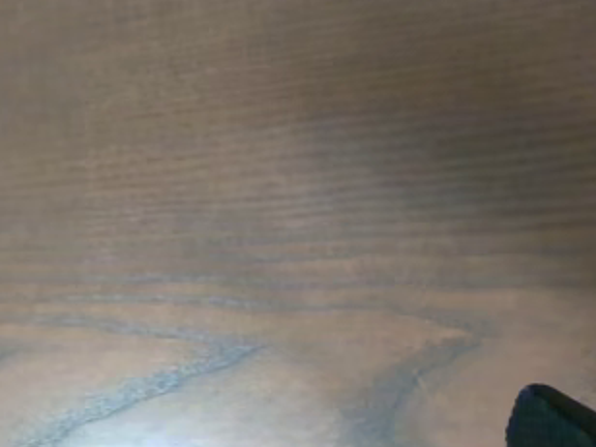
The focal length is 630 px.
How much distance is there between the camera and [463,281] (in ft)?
0.831

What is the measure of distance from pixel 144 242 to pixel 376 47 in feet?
0.429

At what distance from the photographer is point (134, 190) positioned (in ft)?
0.901

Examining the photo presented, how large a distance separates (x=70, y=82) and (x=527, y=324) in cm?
22.3

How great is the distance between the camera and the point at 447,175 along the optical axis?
261mm

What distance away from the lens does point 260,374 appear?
25.5 centimetres

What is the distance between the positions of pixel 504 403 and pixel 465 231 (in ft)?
0.211

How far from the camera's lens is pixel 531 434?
0.310 ft

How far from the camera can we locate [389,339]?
25.2 cm

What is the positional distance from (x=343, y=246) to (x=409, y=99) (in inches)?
2.64

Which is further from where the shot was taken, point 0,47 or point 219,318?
point 0,47

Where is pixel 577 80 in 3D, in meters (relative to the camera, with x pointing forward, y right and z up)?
(0.262, 0.108, 0.056)

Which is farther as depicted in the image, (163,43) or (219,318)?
(163,43)

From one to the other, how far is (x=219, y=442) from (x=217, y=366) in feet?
0.096

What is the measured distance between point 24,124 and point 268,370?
0.163m

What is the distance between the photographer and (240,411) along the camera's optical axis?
25.4 centimetres

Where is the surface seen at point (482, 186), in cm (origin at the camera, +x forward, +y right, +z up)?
(25.9, 7.1, 1.5)

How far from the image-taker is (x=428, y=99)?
0.876 feet

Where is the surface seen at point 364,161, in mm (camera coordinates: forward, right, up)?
(266, 26, 26)

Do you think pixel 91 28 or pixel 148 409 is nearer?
pixel 148 409

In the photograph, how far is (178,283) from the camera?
0.265 meters
